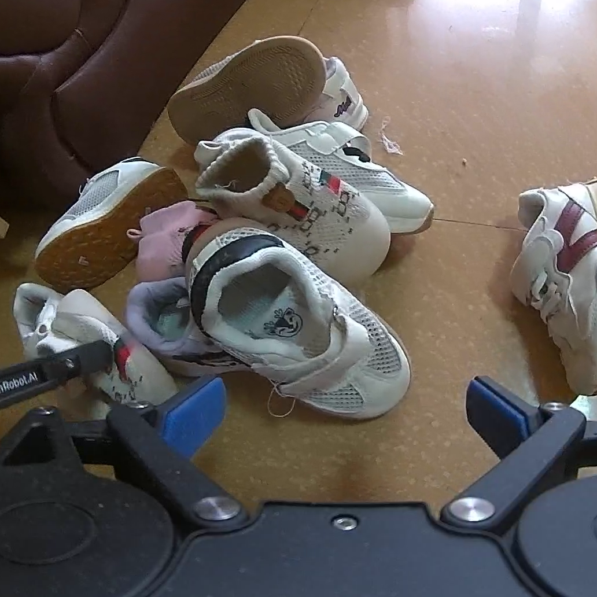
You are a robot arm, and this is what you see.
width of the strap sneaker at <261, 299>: 0.064 metres
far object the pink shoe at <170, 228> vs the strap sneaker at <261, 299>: the pink shoe
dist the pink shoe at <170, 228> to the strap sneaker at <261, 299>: 0.135 metres
